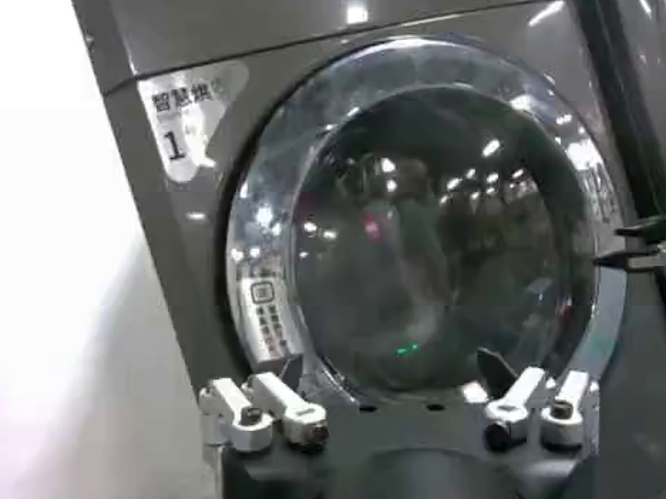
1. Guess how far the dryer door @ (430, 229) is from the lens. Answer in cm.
About 62.3cm
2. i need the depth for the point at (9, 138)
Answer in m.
About 1.213m
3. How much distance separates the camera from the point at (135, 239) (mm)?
About 1270mm
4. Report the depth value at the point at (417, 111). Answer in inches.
About 22.6in
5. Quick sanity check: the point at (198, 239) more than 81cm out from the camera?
No
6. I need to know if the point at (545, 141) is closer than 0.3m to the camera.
No
